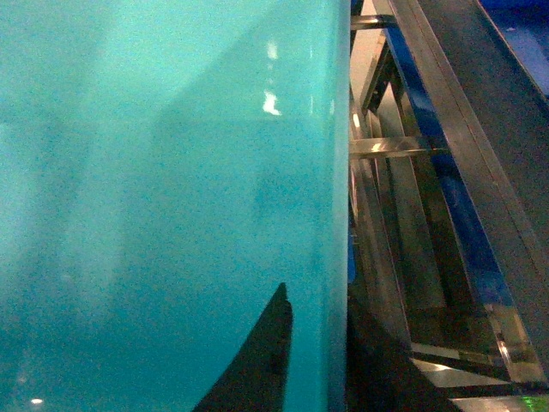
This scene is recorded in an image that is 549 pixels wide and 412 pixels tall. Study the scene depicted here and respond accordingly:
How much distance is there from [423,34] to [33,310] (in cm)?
42.1

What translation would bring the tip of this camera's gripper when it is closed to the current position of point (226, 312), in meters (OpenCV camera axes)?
(-0.036, 0.026, 0.068)

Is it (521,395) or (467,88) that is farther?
(467,88)

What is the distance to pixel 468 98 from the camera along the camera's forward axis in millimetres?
310

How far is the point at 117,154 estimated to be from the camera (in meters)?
0.200

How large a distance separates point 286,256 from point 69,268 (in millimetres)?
114

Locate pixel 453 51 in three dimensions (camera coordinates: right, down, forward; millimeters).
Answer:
(176, -167, 354)

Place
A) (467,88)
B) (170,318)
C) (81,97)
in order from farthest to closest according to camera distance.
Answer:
1. (467,88)
2. (81,97)
3. (170,318)

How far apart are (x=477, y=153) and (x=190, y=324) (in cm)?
25.3

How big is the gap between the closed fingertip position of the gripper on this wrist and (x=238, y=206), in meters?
0.089

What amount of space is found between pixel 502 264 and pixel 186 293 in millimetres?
221

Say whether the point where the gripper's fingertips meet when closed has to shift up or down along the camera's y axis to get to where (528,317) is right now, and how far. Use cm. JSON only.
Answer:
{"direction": "down", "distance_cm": 4.5}

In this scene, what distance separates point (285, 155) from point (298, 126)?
18 millimetres

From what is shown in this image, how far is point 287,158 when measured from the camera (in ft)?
0.638

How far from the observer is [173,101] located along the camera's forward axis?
0.655 feet

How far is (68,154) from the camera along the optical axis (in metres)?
0.204

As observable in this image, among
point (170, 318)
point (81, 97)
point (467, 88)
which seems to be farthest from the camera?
point (467, 88)

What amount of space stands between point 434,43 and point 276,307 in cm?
37.9

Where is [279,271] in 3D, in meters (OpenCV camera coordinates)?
(-0.001, 0.030, 0.174)

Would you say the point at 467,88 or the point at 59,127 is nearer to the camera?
the point at 59,127

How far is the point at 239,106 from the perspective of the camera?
0.193 m

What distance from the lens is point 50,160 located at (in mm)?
204

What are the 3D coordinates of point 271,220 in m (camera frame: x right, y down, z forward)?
(-0.005, 0.004, 0.178)

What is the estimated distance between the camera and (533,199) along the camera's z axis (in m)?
0.260

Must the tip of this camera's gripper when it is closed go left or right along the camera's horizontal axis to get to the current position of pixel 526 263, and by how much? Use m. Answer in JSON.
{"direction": "right", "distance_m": 0.166}

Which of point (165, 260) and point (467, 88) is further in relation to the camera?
point (467, 88)

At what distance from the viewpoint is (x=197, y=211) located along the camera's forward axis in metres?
0.181
